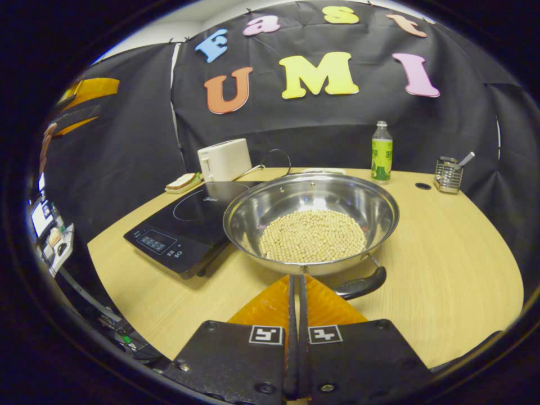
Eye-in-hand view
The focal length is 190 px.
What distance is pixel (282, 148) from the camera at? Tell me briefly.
The distance from the camera to pixel (282, 148) is 80.7 cm.
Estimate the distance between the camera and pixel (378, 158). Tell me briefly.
The camera's distance to pixel (378, 158) comes out to 42.1 cm.
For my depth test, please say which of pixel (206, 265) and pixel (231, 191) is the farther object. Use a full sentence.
From the camera's viewpoint, the farther of pixel (206, 265) and pixel (231, 191) is pixel (231, 191).
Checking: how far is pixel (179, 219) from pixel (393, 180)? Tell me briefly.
The 3D distance between pixel (179, 219) and pixel (393, 180) comes to 59.7 cm.
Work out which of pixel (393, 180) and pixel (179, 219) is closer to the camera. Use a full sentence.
Of pixel (393, 180) and pixel (179, 219), the camera is closer to pixel (179, 219).
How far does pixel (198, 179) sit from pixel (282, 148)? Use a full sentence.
Pixel (198, 179) lies at a distance from pixel (282, 148) of about 40.5 cm.
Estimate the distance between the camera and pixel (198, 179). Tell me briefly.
Pixel (198, 179) appears at a camera distance of 69.5 cm.
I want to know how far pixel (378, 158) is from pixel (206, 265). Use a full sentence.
The real-world distance between pixel (378, 158) and pixel (206, 265) is approximately 49.6 cm.
